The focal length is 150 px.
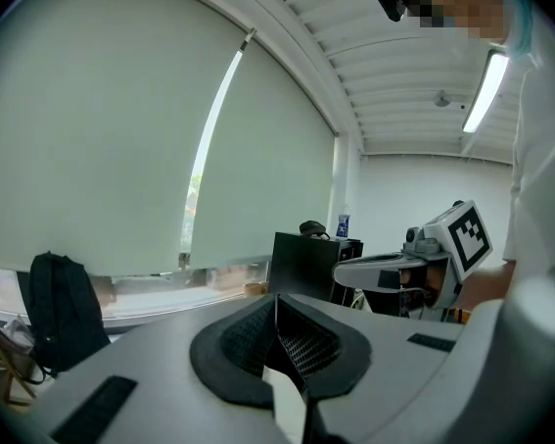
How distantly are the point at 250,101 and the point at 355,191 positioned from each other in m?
2.506

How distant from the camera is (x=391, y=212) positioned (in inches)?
101.43

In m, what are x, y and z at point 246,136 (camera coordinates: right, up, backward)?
(-0.205, 0.563, -0.882)

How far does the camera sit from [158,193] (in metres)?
0.561

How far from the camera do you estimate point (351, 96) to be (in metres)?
1.654

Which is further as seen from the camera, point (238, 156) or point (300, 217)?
point (300, 217)

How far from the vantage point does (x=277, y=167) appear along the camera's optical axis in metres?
1.152

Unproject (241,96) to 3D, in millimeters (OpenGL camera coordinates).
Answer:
(-240, 842, -796)

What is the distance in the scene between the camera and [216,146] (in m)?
0.743

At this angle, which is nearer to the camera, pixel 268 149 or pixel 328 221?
pixel 268 149

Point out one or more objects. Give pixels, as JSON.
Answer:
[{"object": "backpack", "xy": [60, 309]}]

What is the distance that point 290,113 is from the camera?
1.210m

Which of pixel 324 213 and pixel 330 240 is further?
pixel 324 213

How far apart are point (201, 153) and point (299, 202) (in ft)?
3.263

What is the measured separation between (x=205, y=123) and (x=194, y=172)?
280 mm

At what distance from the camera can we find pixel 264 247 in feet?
3.681

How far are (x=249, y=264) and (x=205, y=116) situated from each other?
3.204 feet

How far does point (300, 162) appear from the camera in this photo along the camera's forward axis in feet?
4.598
